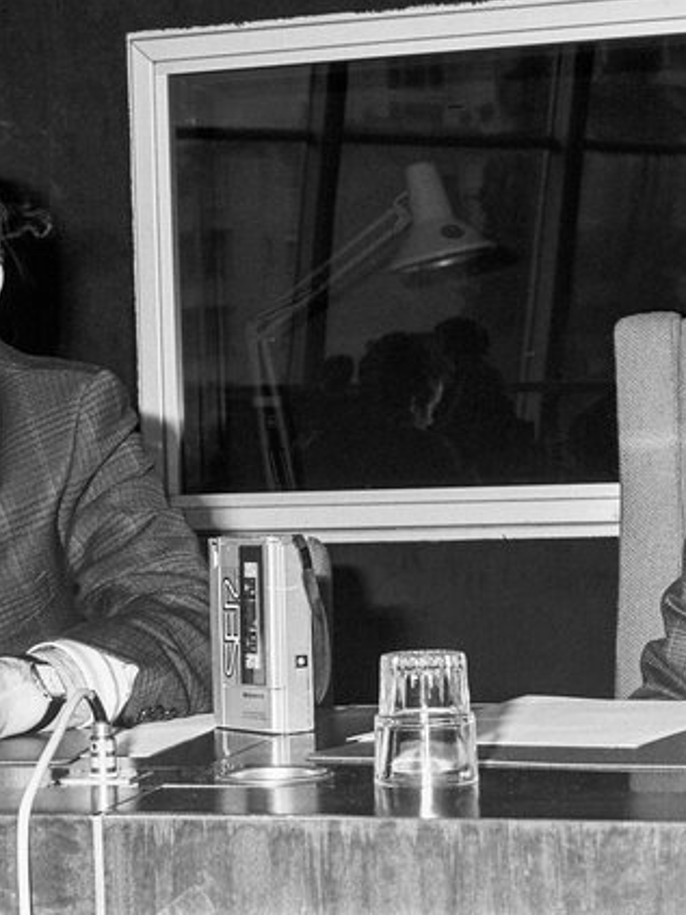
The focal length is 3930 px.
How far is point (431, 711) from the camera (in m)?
2.565
